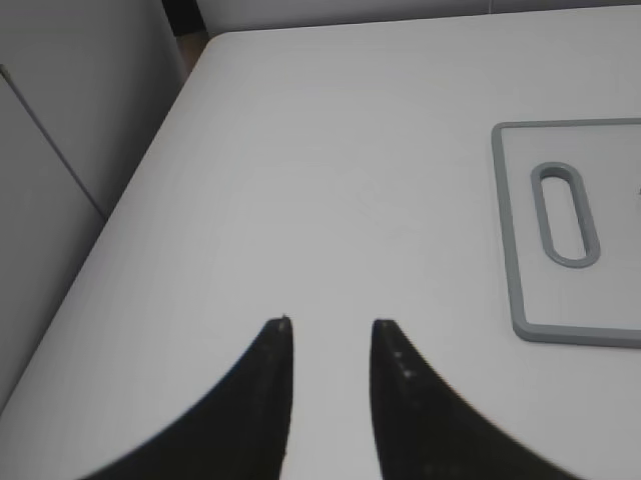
What's farther from the viewpoint: the point at [479, 180] or the point at [440, 90]? -> the point at [440, 90]
Which is closer: the point at [406, 400], the point at [232, 79]? -> the point at [406, 400]
Give me the direct distance from the point at [415, 262] to the point at [584, 308]. -> 0.124 meters
Determine whether the point at [415, 262] is positioned at a distance of less than 0.9 meters from the camera. (Y/N) -> Y
How far off is the point at [479, 180] from the point at [406, 400]? -> 0.394 meters
The point at [584, 308] closer than 0.2 meters to the lens? (Y/N) -> N
What's the 3D distance the point at [232, 79] to the point at [440, 90]? -> 0.258 meters
i need the depth for the point at [6, 321] -> 0.388 meters
